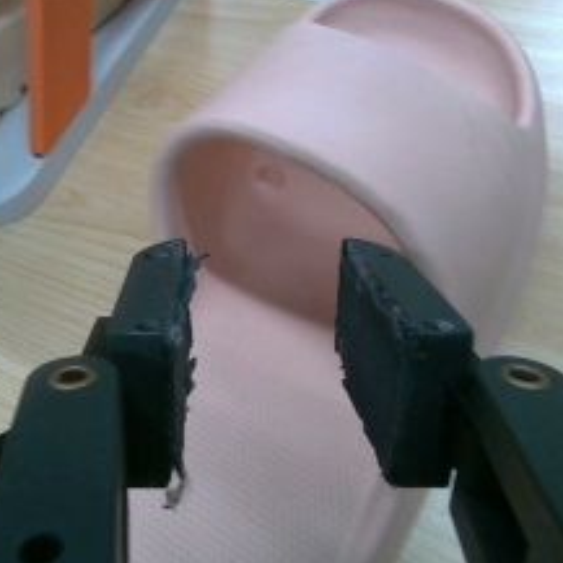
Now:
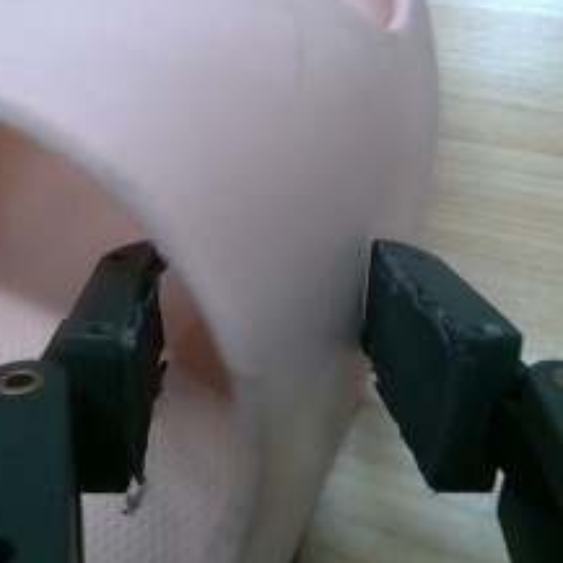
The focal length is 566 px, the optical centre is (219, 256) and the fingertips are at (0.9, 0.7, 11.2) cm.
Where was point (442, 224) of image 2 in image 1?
[540, 267]
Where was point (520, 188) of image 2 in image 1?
out of view
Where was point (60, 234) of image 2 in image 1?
[255, 248]
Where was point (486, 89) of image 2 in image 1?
out of view
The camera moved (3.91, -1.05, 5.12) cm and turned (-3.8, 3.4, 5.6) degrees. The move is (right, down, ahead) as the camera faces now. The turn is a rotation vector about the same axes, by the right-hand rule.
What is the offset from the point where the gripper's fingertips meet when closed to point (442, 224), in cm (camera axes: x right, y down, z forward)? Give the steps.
Match in image 1: (540, 267)
Lens distortion: small
With the camera's turn undone = (540, 267) rotated by (3.8, -3.4, -5.6) degrees = (496, 201)
Shift in x = 496 - 442 = 54 px
Pixels from centre = 496 - 219 = 277 px
Depth = (focal length · move right - pixels from centre · move ahead) / shift = (566 · 3.91 - 277 · 5.12) / 54 = (2213.06 - 1418.24) / 54 = 794.82 / 54 = 14.7 cm
Right of the camera = (x - centre x) · depth / focal length = (442 - 219) · 14.7 / 566 = 5.8 cm
Down from the camera = (y - centre y) · depth / focal length = (224 - 256) · 14.7 / 566 = -0.8 cm
From the fingertips = (right, down, depth) - fingertips = (5.8, -0.8, 14.7) - (0.9, 0.7, 11.2) = (4.9, -1.5, 3.5) cm
Between the fingers? no
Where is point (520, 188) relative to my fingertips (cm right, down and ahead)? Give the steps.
Match in image 1: out of view, so can't triangulate
Depth by eye ≈ 14.1 cm
Right of the camera = (x - centre x) · depth / focal length = (520 - 219) · 14.1 / 566 = 7.5 cm
Down from the camera = (y - centre y) · depth / focal length = (188 - 256) · 14.1 / 566 = -1.7 cm
From the fingertips = (right, down, depth) - fingertips = (7.5, -1.7, 14.1) - (0.9, 0.7, 11.2) = (6.6, -2.4, 2.9) cm
Between the fingers? no
